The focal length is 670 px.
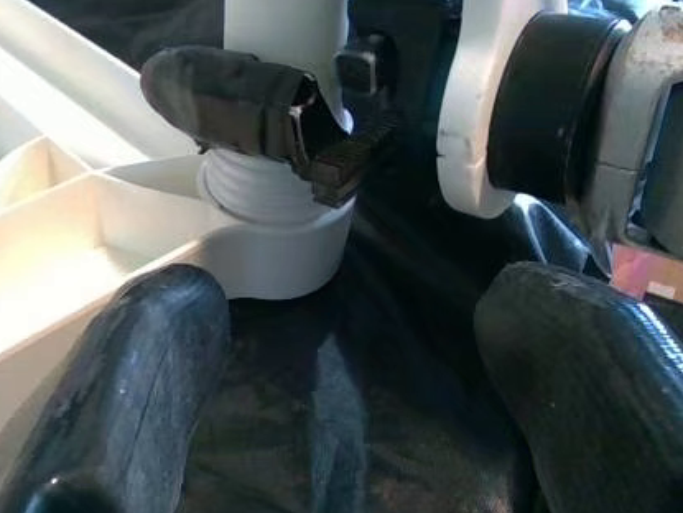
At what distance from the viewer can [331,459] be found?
0.572 ft

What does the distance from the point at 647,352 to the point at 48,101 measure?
24.9 centimetres

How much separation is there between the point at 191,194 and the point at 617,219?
0.121m

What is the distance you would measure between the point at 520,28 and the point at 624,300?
3.41 inches

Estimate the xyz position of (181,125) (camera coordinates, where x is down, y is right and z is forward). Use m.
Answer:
(-0.034, -0.042, 0.171)

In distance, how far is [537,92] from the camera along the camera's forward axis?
0.469ft

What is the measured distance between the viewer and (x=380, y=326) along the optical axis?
0.206 m

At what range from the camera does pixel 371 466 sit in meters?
0.174

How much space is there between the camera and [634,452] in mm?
67

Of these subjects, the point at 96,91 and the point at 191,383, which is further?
the point at 96,91

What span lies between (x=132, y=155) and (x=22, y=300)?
77mm

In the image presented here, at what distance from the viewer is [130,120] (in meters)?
0.242

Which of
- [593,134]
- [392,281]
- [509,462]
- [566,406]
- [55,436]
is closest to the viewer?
[55,436]

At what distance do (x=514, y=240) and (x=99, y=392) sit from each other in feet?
0.554

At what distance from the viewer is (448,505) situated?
17.0cm

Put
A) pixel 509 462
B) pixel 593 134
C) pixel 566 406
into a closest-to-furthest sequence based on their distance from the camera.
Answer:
pixel 566 406 → pixel 593 134 → pixel 509 462

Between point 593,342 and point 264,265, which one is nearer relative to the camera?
point 593,342

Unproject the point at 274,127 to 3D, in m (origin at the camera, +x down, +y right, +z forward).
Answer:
(-0.030, -0.016, 0.154)

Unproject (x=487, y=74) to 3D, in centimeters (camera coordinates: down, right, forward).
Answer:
(-3.8, 3.1, 14.2)

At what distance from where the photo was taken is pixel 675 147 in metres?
0.137

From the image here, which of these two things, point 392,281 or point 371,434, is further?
point 392,281

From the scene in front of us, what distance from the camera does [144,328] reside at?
0.244ft

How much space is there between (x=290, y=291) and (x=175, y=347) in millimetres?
127
